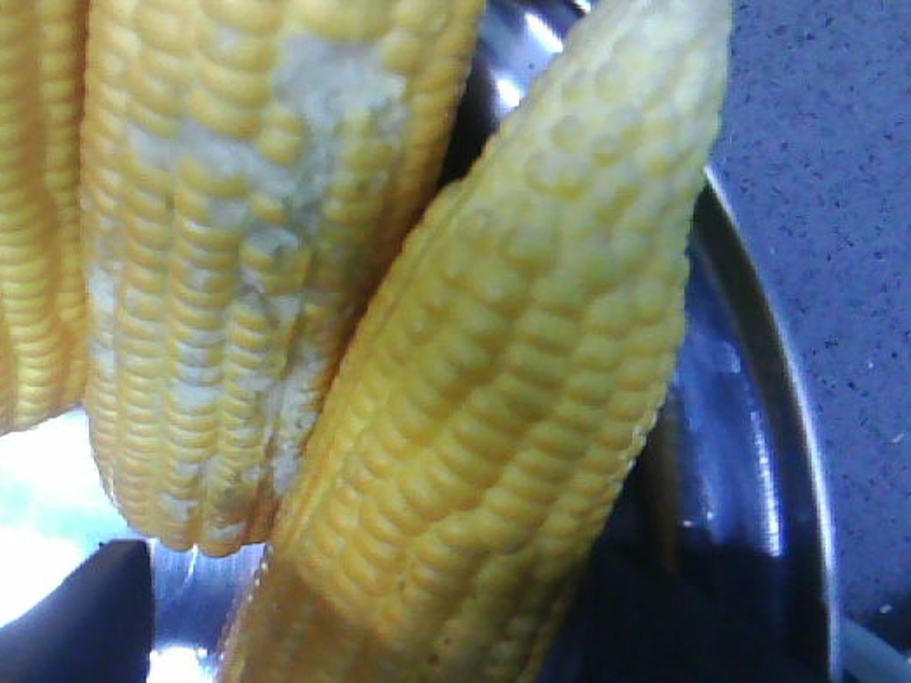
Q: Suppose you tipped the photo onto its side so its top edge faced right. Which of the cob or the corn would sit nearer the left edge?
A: the cob
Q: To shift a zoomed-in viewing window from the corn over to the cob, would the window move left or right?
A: right
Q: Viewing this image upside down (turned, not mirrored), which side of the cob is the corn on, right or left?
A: right
